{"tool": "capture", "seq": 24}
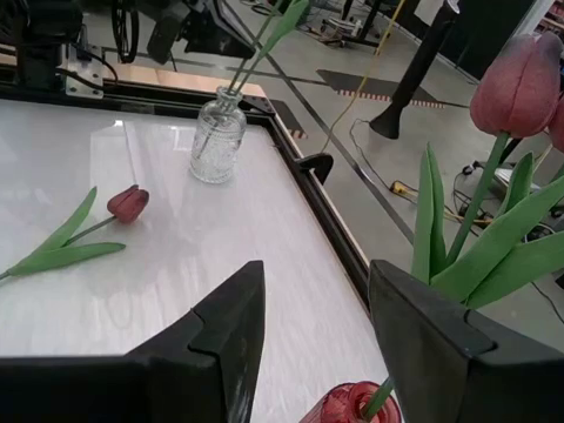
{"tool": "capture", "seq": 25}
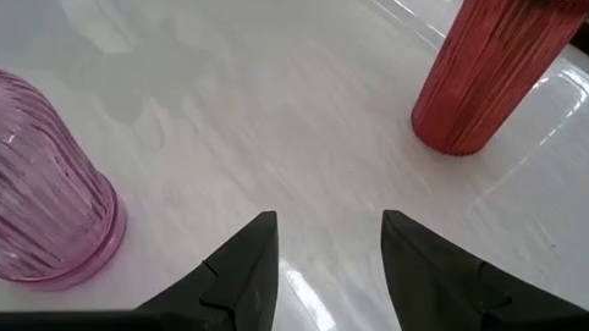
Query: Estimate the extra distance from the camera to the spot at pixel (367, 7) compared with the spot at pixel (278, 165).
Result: 9.0 centimetres
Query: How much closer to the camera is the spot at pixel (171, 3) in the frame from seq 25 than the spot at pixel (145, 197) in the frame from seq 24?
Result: 11.3 centimetres
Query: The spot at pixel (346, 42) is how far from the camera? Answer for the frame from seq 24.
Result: 472.4 centimetres
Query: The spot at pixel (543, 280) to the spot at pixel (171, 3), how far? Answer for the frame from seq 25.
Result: 33.0 centimetres
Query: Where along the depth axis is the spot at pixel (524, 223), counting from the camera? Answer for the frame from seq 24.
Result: 17.4 centimetres
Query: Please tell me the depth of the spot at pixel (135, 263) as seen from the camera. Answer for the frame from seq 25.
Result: 20.7 centimetres
